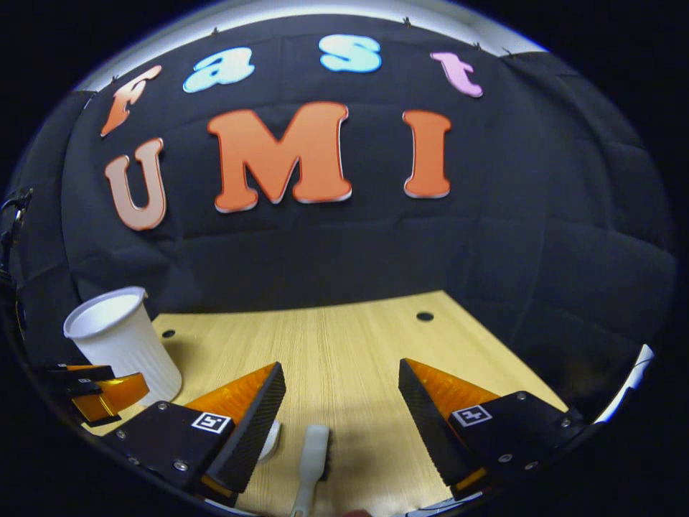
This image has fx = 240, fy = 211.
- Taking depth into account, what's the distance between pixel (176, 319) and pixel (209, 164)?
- 0.544 m.
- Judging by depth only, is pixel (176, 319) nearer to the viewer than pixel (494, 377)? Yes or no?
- No.
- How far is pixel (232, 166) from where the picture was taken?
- 0.438 m.
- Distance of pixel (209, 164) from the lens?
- 0.422 m.
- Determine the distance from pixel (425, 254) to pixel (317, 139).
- 0.441 m.
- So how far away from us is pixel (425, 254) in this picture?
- 0.620 m.
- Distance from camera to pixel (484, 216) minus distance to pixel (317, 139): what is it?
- 0.141 m.
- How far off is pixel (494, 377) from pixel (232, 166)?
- 0.756 m.
